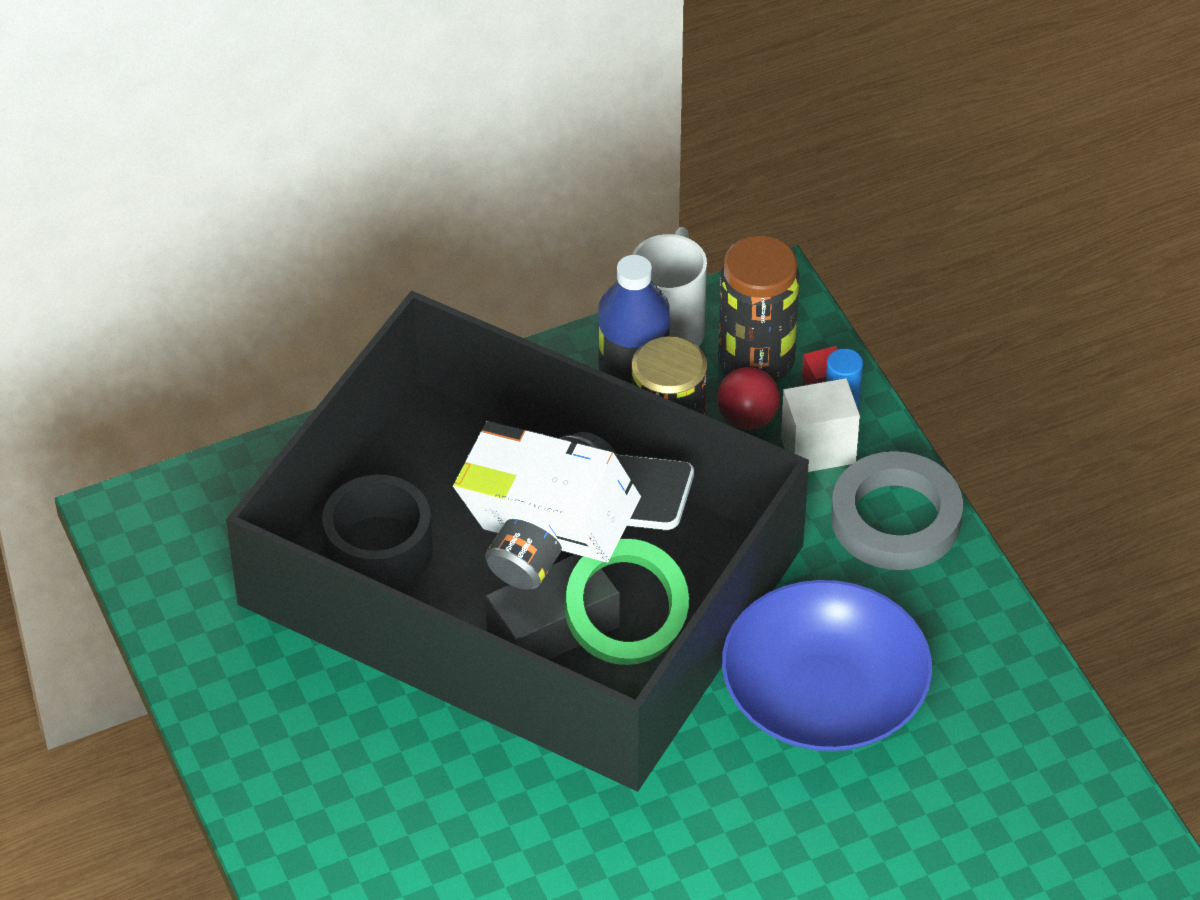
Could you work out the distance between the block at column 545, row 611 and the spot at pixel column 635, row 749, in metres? 0.17 meters
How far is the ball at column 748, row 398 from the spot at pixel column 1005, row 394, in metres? 1.12 meters
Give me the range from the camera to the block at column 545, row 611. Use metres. 3.01 meters
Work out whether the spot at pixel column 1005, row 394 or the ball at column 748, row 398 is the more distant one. the spot at pixel column 1005, row 394
